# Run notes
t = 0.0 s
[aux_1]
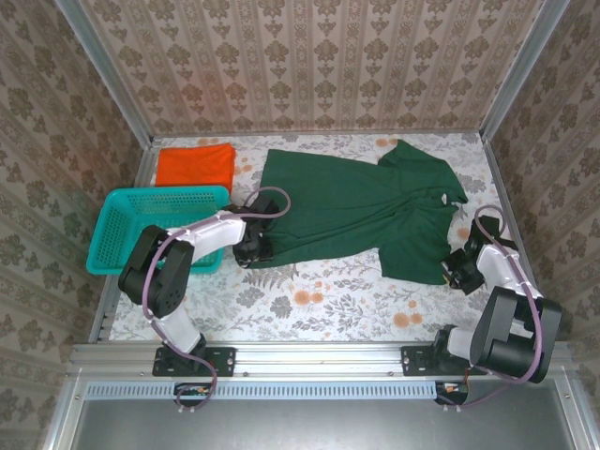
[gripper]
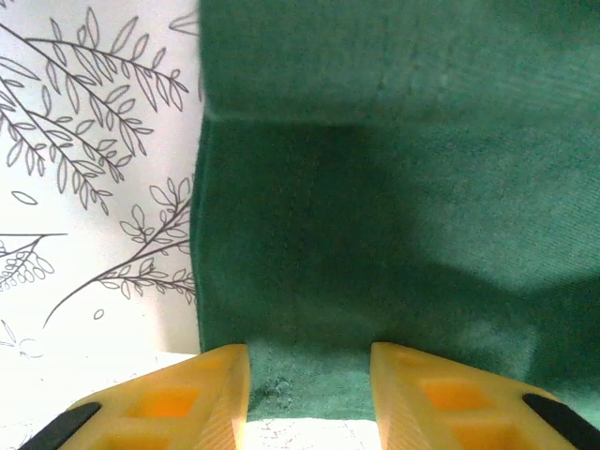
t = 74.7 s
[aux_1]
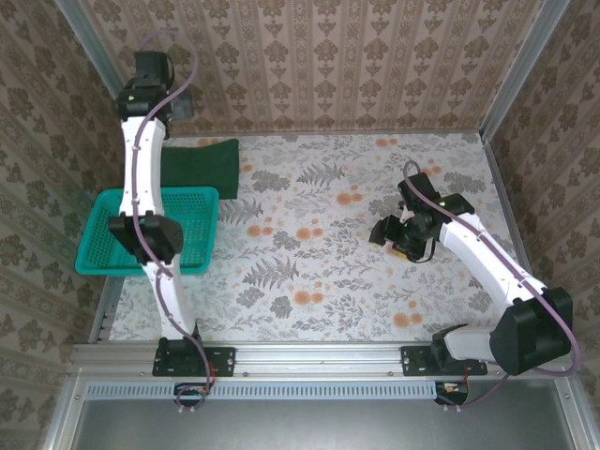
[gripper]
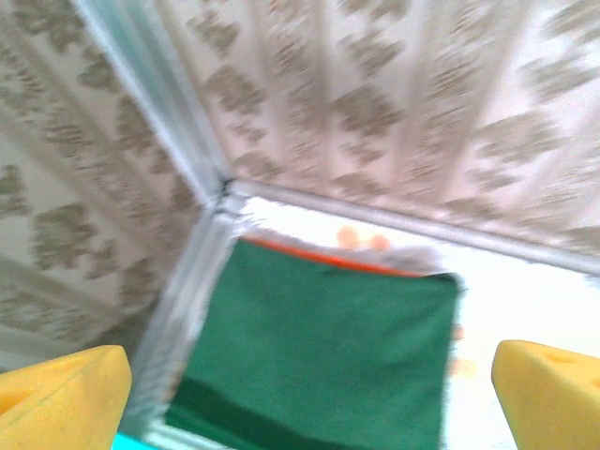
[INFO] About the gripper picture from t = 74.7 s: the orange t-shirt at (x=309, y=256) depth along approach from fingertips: 308 mm
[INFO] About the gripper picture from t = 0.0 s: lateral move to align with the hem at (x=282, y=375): 8 mm to the left
